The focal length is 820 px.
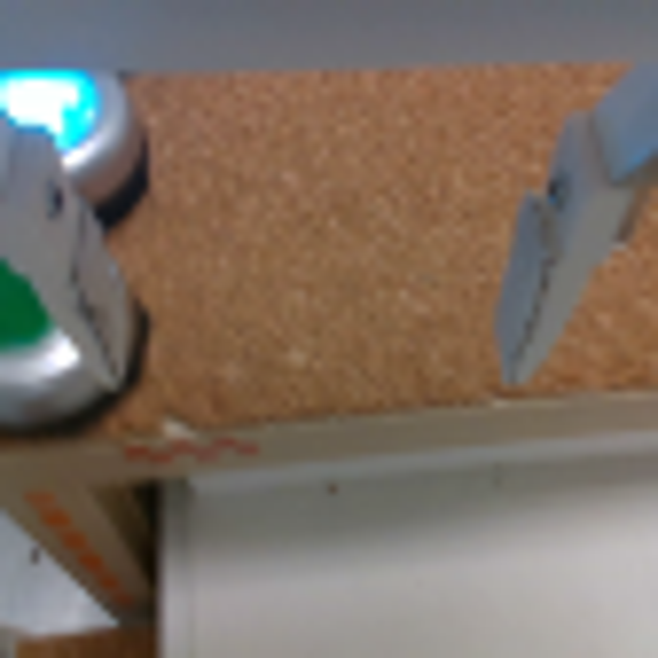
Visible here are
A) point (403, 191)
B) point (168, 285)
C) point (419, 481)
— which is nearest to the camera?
point (168, 285)

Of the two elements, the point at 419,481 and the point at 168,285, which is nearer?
the point at 168,285

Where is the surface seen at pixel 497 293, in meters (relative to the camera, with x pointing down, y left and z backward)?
(-0.014, -0.061, -0.313)

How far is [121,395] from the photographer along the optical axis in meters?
0.29

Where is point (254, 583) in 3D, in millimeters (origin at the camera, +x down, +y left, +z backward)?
(119, 39, -388)

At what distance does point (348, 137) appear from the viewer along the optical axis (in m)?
0.35

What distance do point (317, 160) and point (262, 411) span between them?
4.59 inches

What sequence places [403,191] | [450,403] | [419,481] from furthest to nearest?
[419,481] → [403,191] → [450,403]

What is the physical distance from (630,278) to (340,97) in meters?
0.15

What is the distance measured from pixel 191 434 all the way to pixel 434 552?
0.16 m

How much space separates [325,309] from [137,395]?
75 millimetres

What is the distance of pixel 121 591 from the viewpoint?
0.45 m

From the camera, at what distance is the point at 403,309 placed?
310 millimetres

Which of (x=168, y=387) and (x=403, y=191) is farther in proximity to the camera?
(x=403, y=191)

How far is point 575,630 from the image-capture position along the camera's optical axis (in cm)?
37.8

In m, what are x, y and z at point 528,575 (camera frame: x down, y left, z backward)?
(0.115, -0.090, -0.388)

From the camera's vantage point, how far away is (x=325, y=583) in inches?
15.24

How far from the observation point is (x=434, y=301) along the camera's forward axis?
311 millimetres

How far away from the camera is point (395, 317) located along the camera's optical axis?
0.31 metres

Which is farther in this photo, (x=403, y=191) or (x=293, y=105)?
(x=293, y=105)

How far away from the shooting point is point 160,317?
12.08 inches

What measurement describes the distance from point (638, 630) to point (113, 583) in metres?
0.26

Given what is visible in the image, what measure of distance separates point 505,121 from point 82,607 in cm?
41.3
